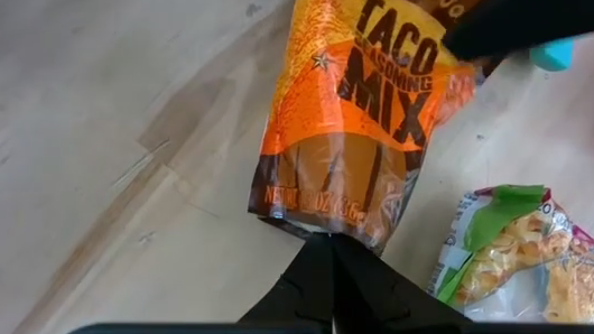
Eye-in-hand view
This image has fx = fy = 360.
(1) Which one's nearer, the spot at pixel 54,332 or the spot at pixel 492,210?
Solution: The spot at pixel 54,332.
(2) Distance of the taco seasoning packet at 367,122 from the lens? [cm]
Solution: Approximately 9.7 cm.
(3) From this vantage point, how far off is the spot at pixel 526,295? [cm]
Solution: Approximately 12.1 cm.
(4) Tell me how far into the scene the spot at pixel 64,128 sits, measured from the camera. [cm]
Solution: Approximately 9.7 cm.
